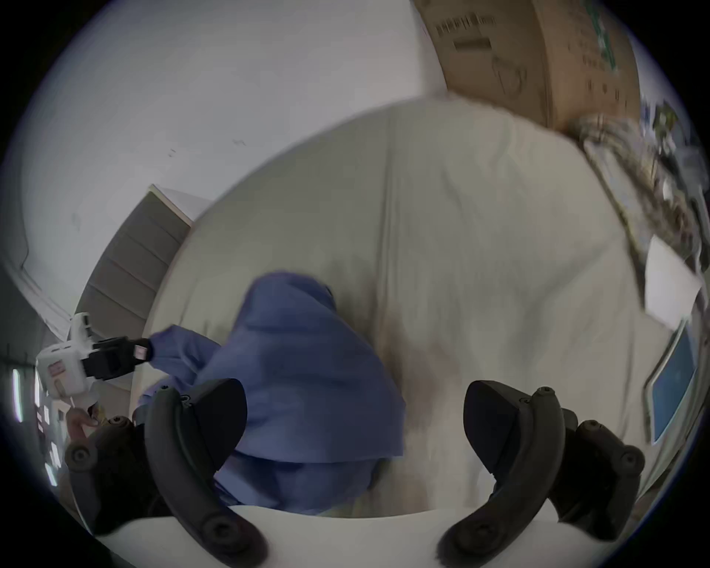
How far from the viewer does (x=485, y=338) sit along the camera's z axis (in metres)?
0.142

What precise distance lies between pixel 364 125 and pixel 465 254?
606 millimetres

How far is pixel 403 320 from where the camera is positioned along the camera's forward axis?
0.180 m

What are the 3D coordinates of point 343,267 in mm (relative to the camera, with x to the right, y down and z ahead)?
(-13, -20, 243)

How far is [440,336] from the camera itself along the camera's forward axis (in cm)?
15.9

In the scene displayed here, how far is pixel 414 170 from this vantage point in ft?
0.972

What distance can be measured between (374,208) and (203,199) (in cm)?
110.8

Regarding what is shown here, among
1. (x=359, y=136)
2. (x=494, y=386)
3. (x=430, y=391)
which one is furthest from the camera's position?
(x=359, y=136)

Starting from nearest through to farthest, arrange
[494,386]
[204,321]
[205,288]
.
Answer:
[494,386], [204,321], [205,288]

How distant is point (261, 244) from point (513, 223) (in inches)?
15.66

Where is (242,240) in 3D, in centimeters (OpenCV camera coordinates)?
(-25.2, -9.8, 42.2)

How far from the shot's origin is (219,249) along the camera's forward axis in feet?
1.546

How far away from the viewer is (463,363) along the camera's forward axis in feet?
0.459

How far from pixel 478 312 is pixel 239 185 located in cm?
105.4

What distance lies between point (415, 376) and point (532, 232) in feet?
0.614

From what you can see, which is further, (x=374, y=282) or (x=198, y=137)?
(x=198, y=137)

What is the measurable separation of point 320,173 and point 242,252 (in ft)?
0.803

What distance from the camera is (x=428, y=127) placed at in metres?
0.383

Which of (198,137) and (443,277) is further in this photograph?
(198,137)

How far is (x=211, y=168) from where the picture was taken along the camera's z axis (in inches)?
30.01

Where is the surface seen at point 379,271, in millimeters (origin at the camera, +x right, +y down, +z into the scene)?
(26, -13, 219)

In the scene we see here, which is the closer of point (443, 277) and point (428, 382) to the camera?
point (428, 382)

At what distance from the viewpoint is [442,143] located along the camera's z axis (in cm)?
31.6
